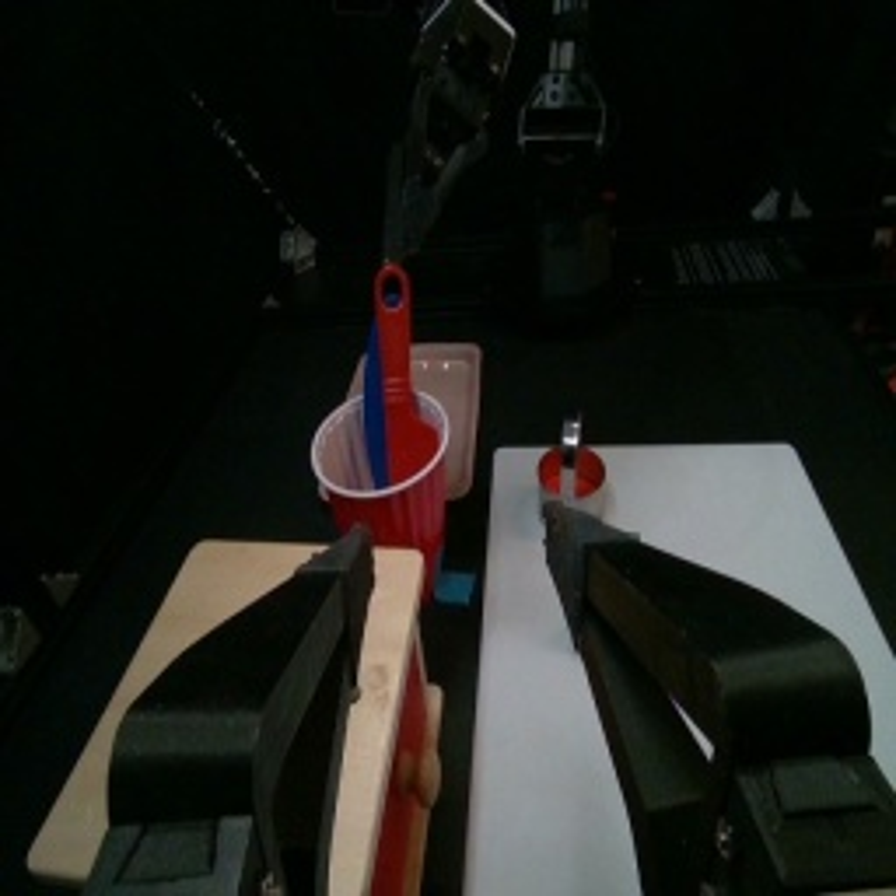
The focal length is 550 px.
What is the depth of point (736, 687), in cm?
7.2
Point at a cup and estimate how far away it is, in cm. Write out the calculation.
Position in the image: (411, 512)
Edge pixels: (330, 497), (446, 497)
Size in the image = 446 - 330 = 116 px
Physical size ≈ 7.9 cm
Distance = focal length × physical size / size in the image = 550 × 7.9 / 116 = 37.5 cm
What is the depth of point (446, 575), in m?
0.436
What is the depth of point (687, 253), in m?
0.717
